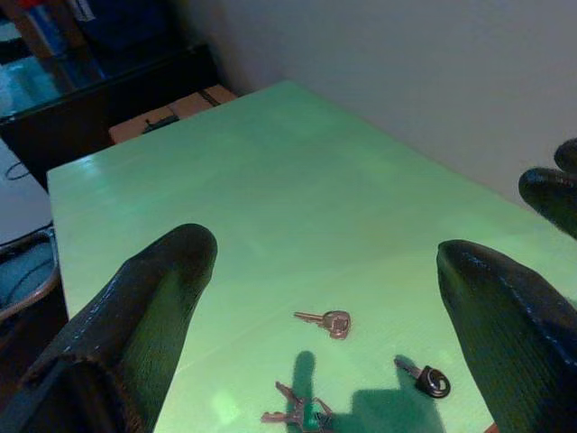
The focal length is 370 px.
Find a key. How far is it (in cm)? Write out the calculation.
Pixel: (431, 382)
Edges: (416, 387), (426, 366)
Span in the image = √((426 − 416)² + (387 − 366)²) = 23 px
Real span ≈ 1.9 cm
Depth = focal length × real span / span in the image = 370 × 1.9 / 23 = 30.6 cm
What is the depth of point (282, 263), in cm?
39.3
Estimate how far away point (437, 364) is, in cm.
29.6
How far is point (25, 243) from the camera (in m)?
0.84
